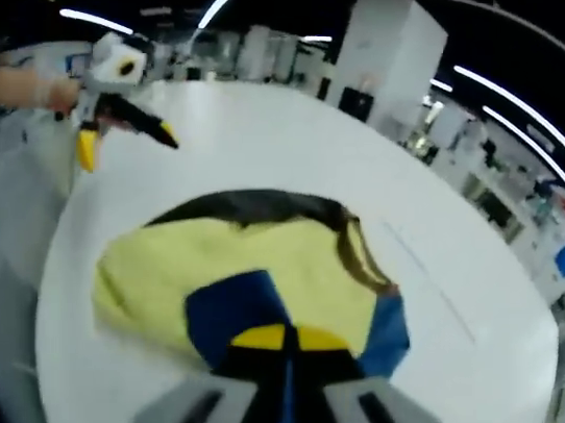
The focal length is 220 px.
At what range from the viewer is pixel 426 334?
20.9 cm

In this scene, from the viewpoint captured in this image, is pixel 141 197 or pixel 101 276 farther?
pixel 141 197

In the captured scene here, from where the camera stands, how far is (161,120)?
0.267 m

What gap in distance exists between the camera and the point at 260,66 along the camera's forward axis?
16.272 ft

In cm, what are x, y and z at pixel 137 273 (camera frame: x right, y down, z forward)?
(-12.8, 5.3, 15.6)

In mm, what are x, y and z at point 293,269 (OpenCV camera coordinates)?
(13, 68, 252)

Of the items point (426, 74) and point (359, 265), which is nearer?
point (359, 265)

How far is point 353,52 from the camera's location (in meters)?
2.292

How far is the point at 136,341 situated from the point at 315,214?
289mm

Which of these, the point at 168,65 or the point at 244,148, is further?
the point at 168,65

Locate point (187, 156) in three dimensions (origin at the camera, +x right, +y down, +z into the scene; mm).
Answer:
(-199, -116, 417)

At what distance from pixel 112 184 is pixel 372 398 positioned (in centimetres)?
43.5

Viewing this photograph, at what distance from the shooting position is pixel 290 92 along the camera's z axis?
149.6 cm

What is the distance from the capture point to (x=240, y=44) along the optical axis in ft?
14.380

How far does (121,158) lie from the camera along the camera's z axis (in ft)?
1.211

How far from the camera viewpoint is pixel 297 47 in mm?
4796

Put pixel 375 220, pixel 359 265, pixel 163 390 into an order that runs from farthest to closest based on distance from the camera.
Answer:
pixel 375 220 > pixel 359 265 > pixel 163 390

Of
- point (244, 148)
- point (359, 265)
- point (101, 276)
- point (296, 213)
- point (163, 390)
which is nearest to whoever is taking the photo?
point (163, 390)

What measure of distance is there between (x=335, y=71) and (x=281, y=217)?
3.208 meters

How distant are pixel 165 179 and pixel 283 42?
6158 millimetres

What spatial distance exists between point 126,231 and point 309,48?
20.639 ft

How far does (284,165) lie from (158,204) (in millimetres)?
275

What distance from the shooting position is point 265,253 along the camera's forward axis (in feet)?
0.830
